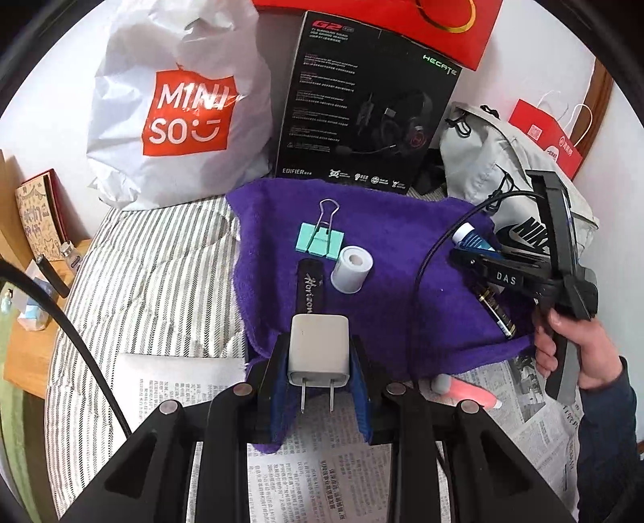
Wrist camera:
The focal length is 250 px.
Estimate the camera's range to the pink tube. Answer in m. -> approximately 0.169 m
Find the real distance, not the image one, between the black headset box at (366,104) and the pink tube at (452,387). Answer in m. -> approximately 0.316 m
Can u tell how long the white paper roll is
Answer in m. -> approximately 0.043 m
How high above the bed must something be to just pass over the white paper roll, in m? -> approximately 0.035 m
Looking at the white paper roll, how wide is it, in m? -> approximately 0.027 m
